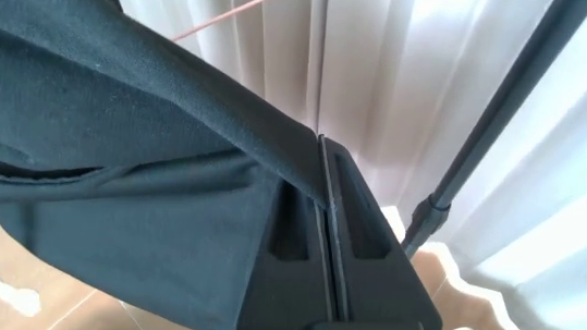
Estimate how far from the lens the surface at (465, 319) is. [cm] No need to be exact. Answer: 112 centimeters
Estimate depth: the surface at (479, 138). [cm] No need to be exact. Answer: 29 centimeters
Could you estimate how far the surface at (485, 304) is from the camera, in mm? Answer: 1152 millimeters
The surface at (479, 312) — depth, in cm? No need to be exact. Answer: 114 centimeters
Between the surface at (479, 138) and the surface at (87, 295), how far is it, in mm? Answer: 1323 millimeters
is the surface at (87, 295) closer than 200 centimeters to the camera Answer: yes
